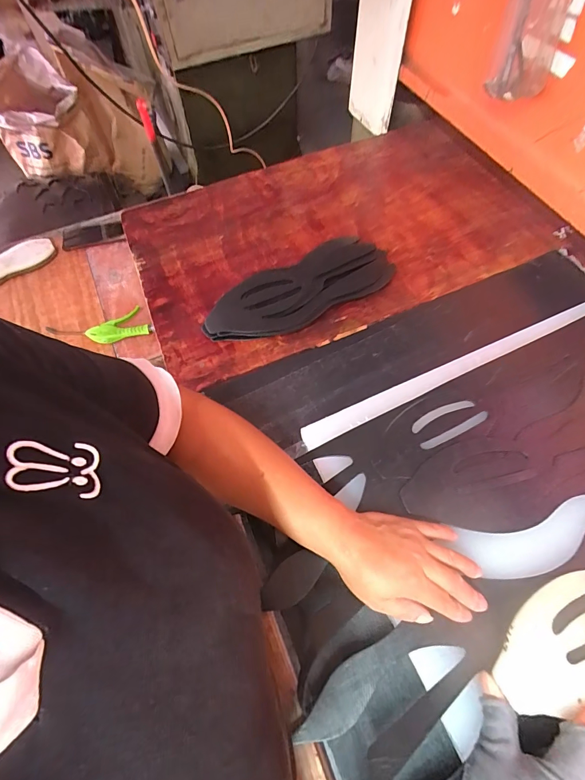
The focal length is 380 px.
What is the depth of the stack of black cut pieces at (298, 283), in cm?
55.7
